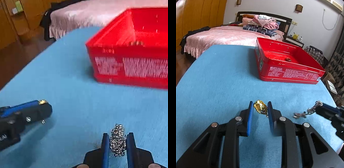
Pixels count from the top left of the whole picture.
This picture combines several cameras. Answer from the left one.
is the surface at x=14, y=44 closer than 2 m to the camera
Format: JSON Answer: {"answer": false}
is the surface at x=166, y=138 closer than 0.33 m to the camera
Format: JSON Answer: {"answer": true}
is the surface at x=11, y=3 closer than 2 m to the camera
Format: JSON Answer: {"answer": false}
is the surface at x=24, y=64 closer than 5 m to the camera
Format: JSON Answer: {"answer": true}
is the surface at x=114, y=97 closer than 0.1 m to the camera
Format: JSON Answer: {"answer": false}
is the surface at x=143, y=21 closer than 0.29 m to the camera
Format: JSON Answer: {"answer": false}
